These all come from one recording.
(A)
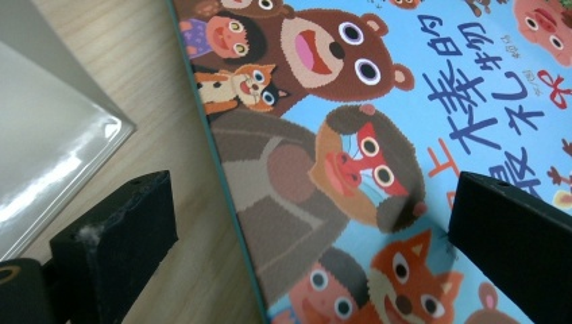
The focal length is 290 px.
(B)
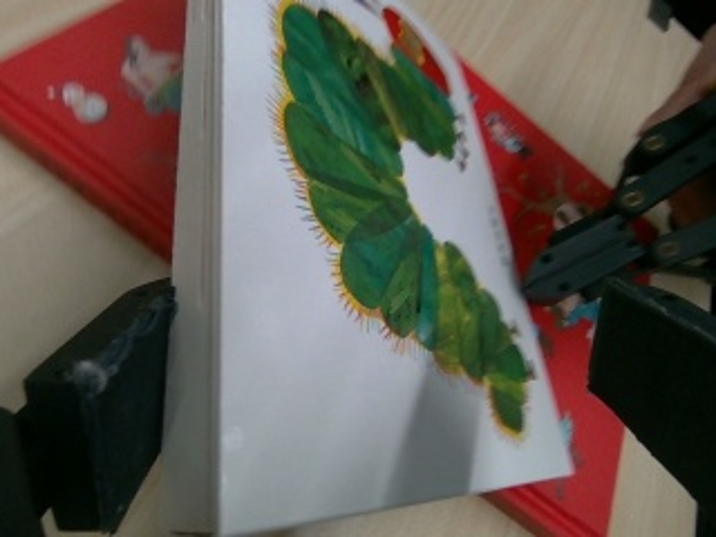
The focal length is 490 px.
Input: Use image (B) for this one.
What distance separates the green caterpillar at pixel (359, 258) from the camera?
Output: 120 mm
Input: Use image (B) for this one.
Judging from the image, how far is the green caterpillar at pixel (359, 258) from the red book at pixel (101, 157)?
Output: 85 mm
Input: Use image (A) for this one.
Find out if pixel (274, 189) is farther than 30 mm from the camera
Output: yes
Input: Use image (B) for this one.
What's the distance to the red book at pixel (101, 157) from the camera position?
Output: 142 mm
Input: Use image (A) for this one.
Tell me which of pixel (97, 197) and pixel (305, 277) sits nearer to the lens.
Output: pixel (305, 277)
